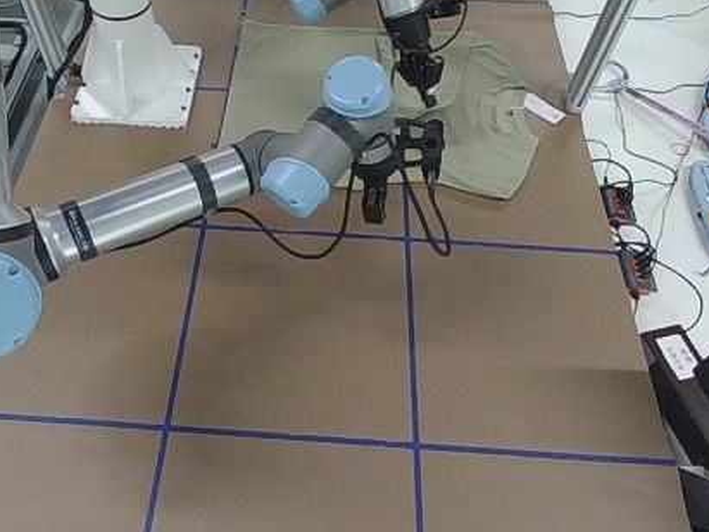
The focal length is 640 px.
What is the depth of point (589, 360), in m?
1.090
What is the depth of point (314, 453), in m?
1.000
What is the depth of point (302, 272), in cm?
119.3
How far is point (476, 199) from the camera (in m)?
1.298
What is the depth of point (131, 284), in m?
1.176
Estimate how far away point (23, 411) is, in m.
1.032
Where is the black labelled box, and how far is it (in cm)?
(701, 439), 106.5 cm
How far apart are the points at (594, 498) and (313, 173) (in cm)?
67.2
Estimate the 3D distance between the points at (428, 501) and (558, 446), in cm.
23.0
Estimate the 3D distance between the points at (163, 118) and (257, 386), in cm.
66.1
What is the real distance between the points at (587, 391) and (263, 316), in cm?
55.9
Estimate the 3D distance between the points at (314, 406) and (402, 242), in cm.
37.4
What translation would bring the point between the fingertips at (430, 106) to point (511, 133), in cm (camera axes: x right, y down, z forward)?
21.2, 2.5, 15.7
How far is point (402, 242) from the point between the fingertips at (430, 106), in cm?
27.0
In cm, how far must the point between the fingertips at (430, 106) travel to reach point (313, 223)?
32.1
